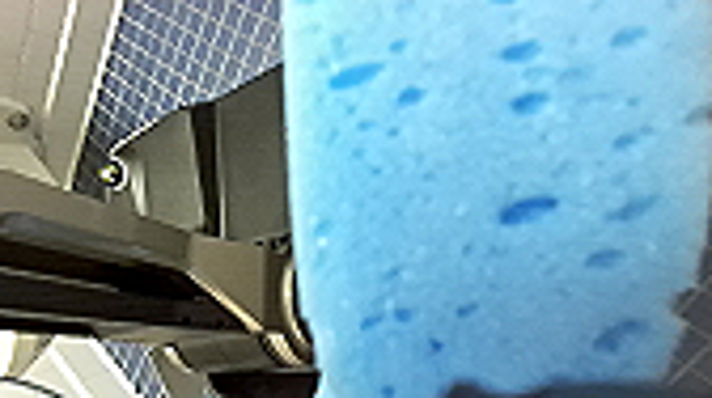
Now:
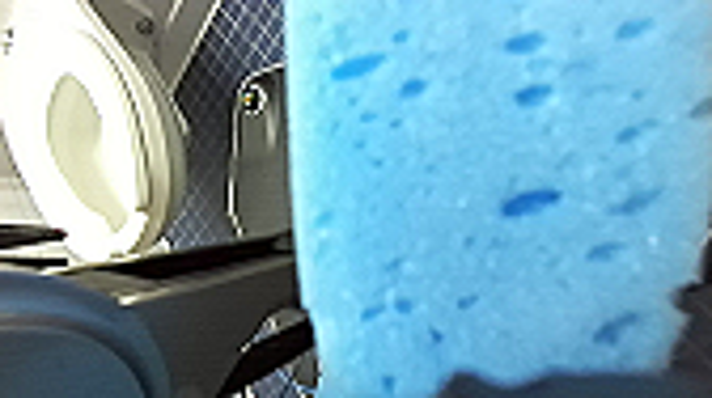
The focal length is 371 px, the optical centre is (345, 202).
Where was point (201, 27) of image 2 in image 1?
[87, 105]
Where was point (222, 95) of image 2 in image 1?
hidden
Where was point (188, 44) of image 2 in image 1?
[76, 126]
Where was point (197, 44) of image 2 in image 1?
[86, 124]
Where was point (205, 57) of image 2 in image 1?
[95, 137]
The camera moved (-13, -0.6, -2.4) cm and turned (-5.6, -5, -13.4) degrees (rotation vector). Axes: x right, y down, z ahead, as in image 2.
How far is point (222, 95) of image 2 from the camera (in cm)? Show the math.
Same point in image 1: hidden, so can't triangulate
Estimated depth ≈ 108.7 cm
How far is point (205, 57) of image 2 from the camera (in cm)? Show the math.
Same point in image 1: (95, 137)
Lens distortion: small
Without the rotation = (95, 137) rotated by (5.6, 5, 13.4) degrees = (158, 52)
Parallax in x = 158 - 205 = -47 px
Pixels from centre = 158 - 345 = -187 px
Depth = (focal length × move right - pixels from centre × move ahead) / parallax = (371 × (-13) - (-187) × (-2.4)) / (-47) = (-4823 - 448.8) / (-47) = -5271.8 / (-47) = 112.2 cm
